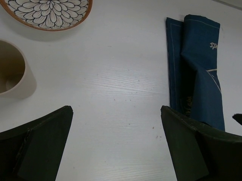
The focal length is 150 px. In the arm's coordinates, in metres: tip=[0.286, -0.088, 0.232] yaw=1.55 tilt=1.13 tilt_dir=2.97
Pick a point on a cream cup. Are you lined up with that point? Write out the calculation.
Cream cup: at (13, 72)
Going straight down, the gripper lands at: (92, 118)
Error right in the image ≈ -0.170 m
Error up in the image ≈ 0.094 m
Image right, in the arm's axes = (cos(yaw), sin(yaw)) = (cos(1.55), sin(1.55)) = (0.021, 1.000)
Image up, in the arm's axes = (-sin(yaw), cos(yaw)) = (-1.000, 0.021)
Move = error right * image right + error up * image up = -0.170 * (0.021, 1.000) + 0.094 * (-1.000, 0.021) = (-0.098, -0.168) m
New position = tip + move = (0.286, -0.088) + (-0.098, -0.168) = (0.188, -0.256) m
Distance to move = sqrt((-0.098)^2 + (-0.168)^2) = 0.194 m
Lined up (within 0.02 m)? 0.194 >= 0.02, so no
